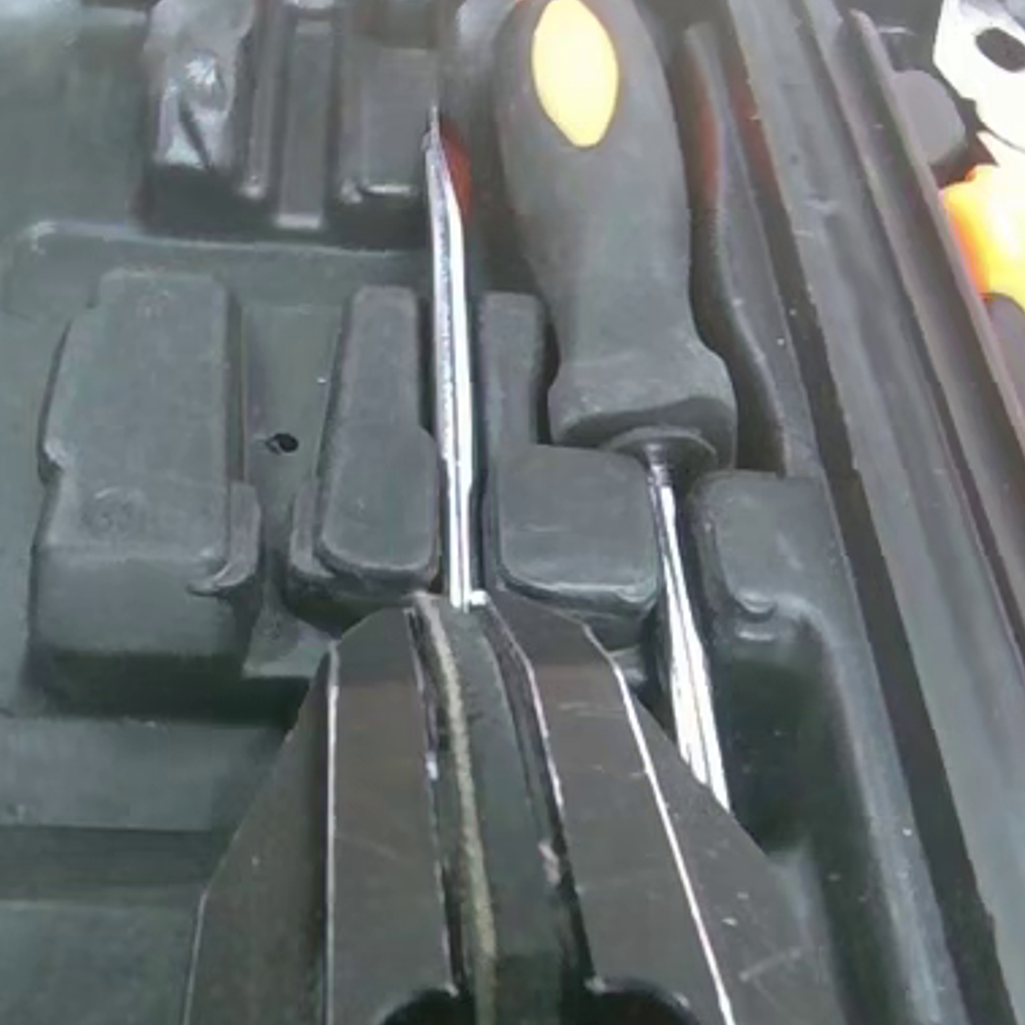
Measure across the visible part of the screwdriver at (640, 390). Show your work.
Actual size ~ 2.1 cm
Edges: (549, 407), (727, 375)
Apparent size = sqrt((727 - 549)**2 + (407 - 375)**2) = 181 px
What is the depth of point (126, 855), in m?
0.095
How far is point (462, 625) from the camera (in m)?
0.099
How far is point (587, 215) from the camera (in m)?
0.136
